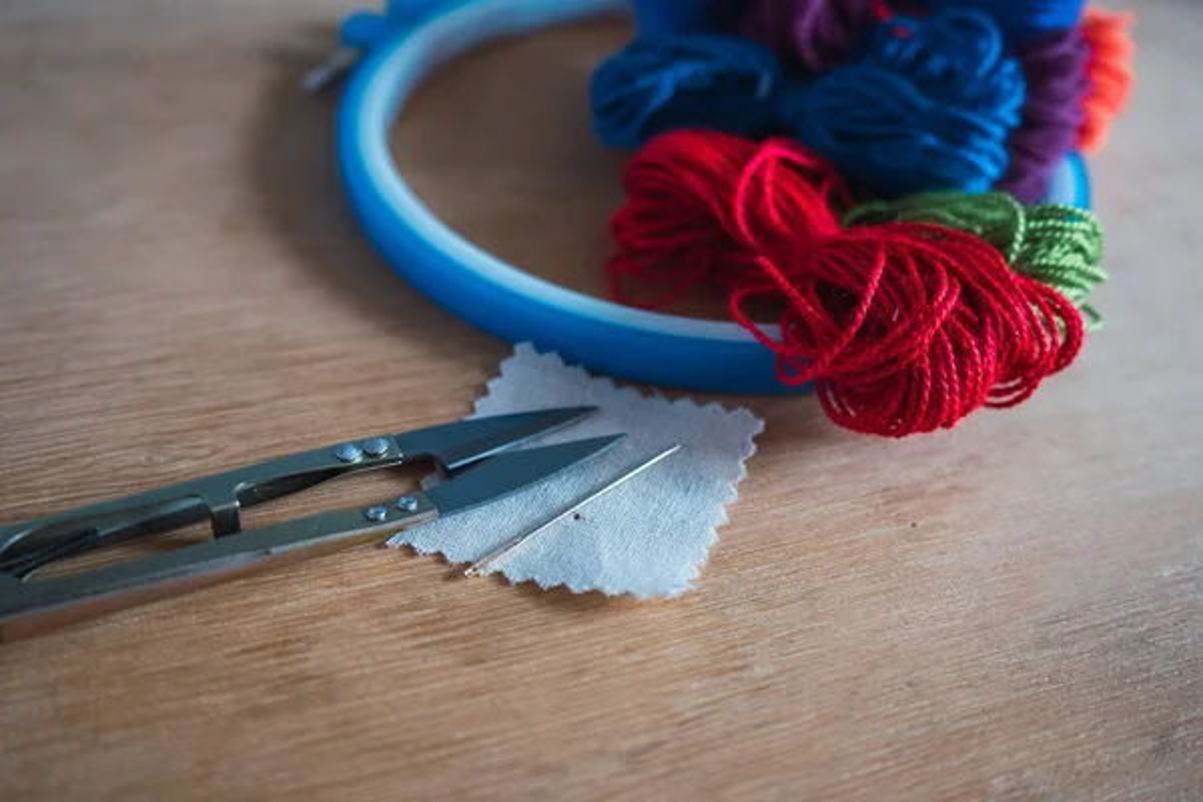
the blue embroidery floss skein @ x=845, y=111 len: 0.086 metres
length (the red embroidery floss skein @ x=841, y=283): 0.082 metres
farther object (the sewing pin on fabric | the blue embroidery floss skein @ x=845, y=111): the blue embroidery floss skein
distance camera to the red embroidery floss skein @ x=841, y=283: 0.311 metres
